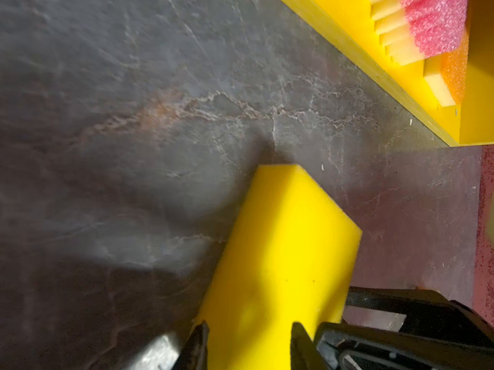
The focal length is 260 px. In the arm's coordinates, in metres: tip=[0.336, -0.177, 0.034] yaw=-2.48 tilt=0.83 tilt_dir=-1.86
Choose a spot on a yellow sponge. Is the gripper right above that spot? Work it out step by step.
Yellow sponge: at (282, 260)
Going straight down, the gripper lands at: (245, 340)
Error right in the image ≈ 0.018 m
Error up in the image ≈ 0.024 m
Image right, in the arm's axes = (cos(yaw), sin(yaw)) = (cos(-2.48), sin(-2.48)) = (-0.789, -0.614)
Image up, in the arm's axes = (-sin(yaw), cos(yaw)) = (0.614, -0.789)
Move = error right × image right + error up × image up = 0.018 × (-0.789, -0.614) + 0.024 × (0.614, -0.789) = (0.001, -0.030) m
New position = tip + move = (0.336, -0.177) + (0.001, -0.030) = (0.337, -0.207) m
Length of the move = √(0.001² + (-0.030)²) = 0.030 m
Lined up (within 0.02 m)? 0.030 ≥ 0.02, so no
